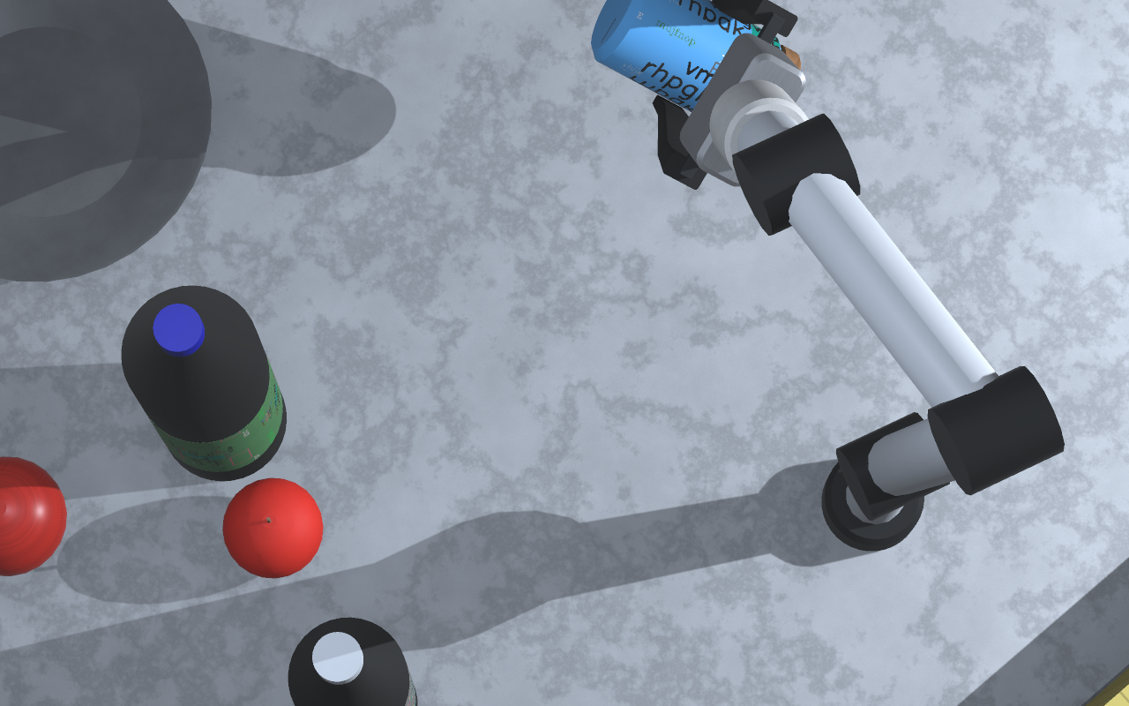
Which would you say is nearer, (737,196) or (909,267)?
(909,267)

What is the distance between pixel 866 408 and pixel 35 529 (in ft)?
1.908

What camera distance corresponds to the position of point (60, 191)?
94.54 inches

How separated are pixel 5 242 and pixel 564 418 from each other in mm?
412

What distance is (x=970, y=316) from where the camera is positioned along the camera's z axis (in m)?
2.392

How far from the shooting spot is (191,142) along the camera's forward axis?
2392mm

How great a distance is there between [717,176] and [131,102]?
0.527 metres

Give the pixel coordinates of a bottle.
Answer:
(349, 667)

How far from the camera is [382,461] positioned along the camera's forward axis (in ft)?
7.771

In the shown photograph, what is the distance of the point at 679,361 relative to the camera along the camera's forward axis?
2.384 metres

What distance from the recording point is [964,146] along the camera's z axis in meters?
2.417

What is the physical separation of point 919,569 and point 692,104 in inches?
14.82

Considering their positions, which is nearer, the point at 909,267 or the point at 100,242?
the point at 909,267

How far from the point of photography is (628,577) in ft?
7.722

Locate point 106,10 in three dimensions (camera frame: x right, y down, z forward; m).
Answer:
(-0.327, -0.245, 2.420)

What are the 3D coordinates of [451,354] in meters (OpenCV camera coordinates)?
(-0.080, 0.001, 2.384)

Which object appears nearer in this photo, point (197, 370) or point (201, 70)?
point (197, 370)

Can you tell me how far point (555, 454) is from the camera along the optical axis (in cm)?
237.0
